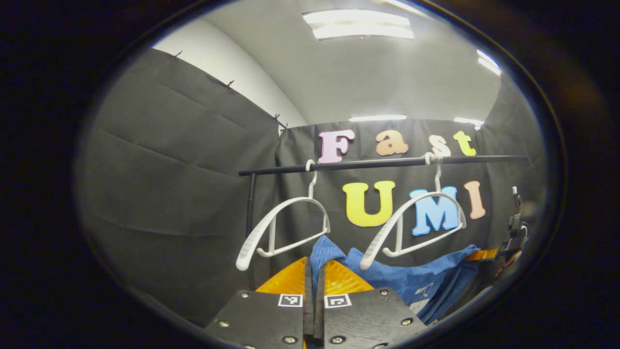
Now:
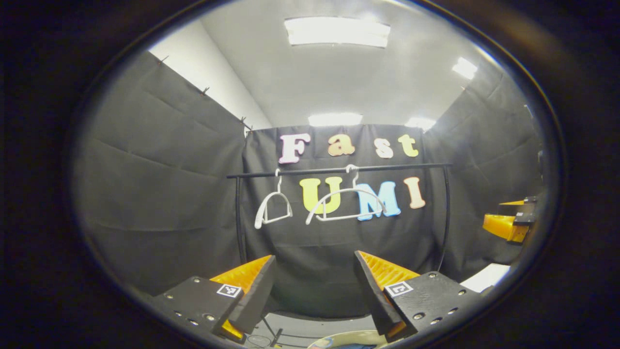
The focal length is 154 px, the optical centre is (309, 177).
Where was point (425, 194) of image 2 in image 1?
[485, 201]
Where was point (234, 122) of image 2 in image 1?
[265, 119]
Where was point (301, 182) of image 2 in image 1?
[344, 187]
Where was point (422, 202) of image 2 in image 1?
[482, 212]
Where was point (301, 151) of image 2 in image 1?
[344, 150]
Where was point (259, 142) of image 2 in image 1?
[295, 141]
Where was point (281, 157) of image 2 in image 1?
[320, 157]
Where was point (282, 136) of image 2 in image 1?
[321, 134]
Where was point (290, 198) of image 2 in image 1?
[328, 206]
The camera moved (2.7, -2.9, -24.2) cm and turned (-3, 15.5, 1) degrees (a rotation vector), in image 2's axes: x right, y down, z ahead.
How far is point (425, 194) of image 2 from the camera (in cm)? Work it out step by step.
Same point in image 1: (485, 201)
Lens distortion: too large to triangulate
Depth by eye ≈ 103.0 cm
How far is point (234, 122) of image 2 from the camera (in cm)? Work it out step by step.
Same point in image 1: (265, 119)
Lens distortion: too large to triangulate
Depth by eye ≈ 132.3 cm
